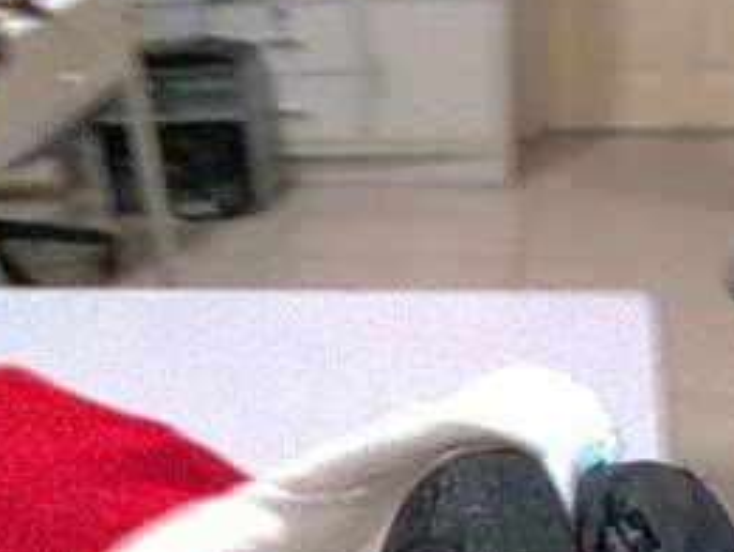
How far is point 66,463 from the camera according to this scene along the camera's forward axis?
1.216ft

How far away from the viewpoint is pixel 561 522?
80 mm

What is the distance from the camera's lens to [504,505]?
0.262 feet

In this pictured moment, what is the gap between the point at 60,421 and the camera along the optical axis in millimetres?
389

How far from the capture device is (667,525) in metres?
0.077

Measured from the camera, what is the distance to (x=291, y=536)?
4.13 inches
